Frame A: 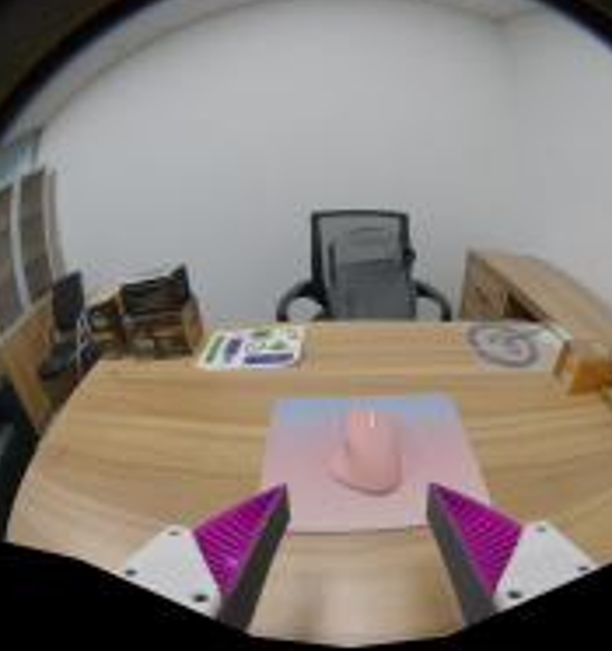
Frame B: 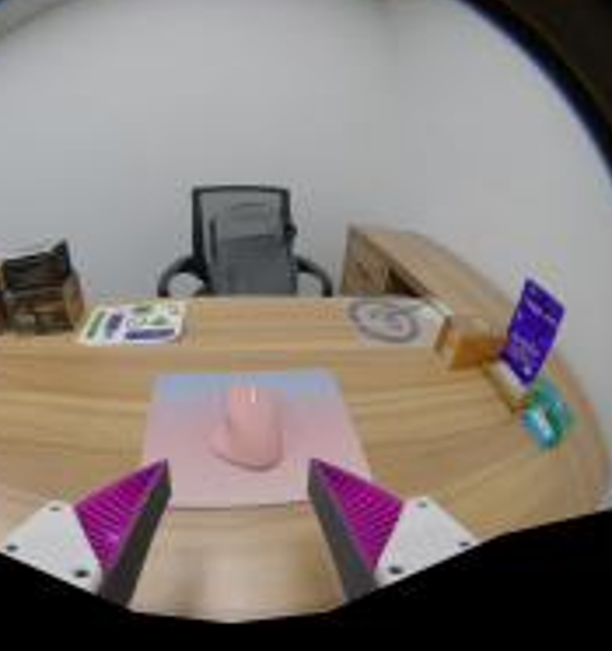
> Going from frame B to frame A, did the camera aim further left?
yes
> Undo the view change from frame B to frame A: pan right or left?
right
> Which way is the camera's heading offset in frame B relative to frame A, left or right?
right
